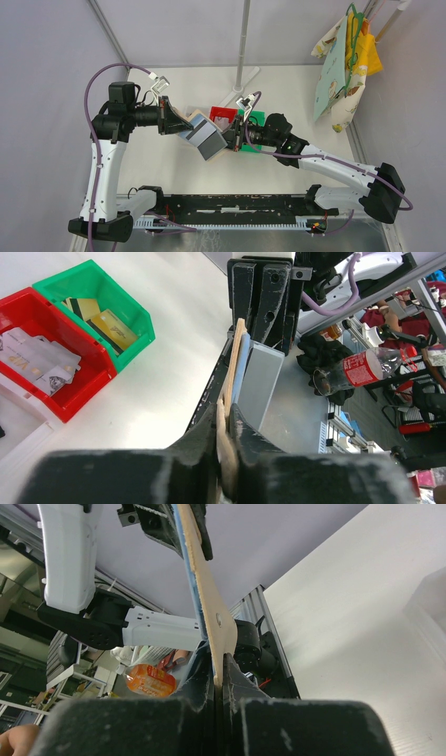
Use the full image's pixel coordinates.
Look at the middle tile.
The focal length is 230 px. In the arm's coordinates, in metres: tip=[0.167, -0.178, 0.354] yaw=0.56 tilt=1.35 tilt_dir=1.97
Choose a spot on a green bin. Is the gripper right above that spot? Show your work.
Green bin: pixel (135, 320)
Going straight down, the gripper lands at: (117, 453)
Error right in the image ≈ -0.019 m (measured parallel to the ground, though from here the point appears right of the landing spot)
Error up in the image ≈ 0.261 m
Image right, in the arm's axes = (cos(yaw), sin(yaw)) = (cos(0.56), sin(0.56)) = (0.847, 0.531)
Image up, in the arm's axes = (-sin(yaw), cos(yaw)) = (-0.531, 0.847)
Move = error right · image right + error up · image up = -0.019 · (0.847, 0.531) + 0.261 · (-0.531, 0.847) = (-0.155, 0.211) m
New position = tip + move = (0.167, -0.178) + (-0.155, 0.211) = (0.012, 0.033) m
Length of the move = √((-0.155)² + 0.211²) = 0.262 m
Lined up (within 0.02 m)? 0.262 ≥ 0.02, so no
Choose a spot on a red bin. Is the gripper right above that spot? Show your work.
Red bin: pixel (79, 396)
Going straight down, the gripper lands at: (117, 453)
Error right in the image ≈ -0.081 m
Error up in the image ≈ 0.079 m
Image right, in the arm's axes = (cos(yaw), sin(yaw)) = (cos(0.56), sin(0.56)) = (0.847, 0.531)
Image up, in the arm's axes = (-sin(yaw), cos(yaw)) = (-0.531, 0.847)
Move = error right · image right + error up · image up = -0.081 · (0.847, 0.531) + 0.079 · (-0.531, 0.847) = (-0.111, 0.024) m
New position = tip + move = (0.167, -0.178) + (-0.111, 0.024) = (0.056, -0.154) m
Length of the move = √((-0.111)² + 0.024²) = 0.114 m
Lined up (within 0.02 m)? 0.114 ≥ 0.02, so no
